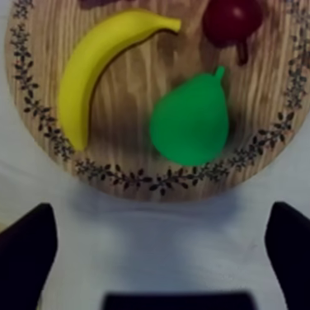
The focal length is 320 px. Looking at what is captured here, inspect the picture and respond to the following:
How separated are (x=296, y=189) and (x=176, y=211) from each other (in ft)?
0.451

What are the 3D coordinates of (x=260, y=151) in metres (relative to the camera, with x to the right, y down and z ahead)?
(0.109, -0.004, 0.316)

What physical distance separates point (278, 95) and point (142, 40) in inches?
5.75

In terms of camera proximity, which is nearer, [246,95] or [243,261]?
[246,95]

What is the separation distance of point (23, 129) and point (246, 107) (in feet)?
0.832

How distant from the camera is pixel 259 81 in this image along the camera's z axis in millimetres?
301

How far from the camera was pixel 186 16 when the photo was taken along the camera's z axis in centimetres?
30.1

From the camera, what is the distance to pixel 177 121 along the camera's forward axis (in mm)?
273

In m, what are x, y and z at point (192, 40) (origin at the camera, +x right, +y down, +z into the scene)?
(0.038, -0.116, 0.306)

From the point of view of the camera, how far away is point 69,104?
30.1cm

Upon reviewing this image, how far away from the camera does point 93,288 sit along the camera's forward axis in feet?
1.316

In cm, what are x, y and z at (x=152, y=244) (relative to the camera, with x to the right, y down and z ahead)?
(-0.4, 10.7, 37.1)

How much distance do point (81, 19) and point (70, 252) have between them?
0.932ft

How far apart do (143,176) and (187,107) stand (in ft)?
0.337

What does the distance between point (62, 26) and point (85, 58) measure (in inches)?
2.52

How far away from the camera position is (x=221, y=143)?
28.7 cm

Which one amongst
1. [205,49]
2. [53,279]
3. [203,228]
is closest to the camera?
[205,49]

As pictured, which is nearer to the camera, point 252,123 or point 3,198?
point 252,123

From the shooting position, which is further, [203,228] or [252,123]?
[203,228]

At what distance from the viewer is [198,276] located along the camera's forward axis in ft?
1.230

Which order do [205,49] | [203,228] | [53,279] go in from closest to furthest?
1. [205,49]
2. [203,228]
3. [53,279]

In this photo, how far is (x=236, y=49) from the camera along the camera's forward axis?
30.1cm

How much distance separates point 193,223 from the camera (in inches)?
14.05
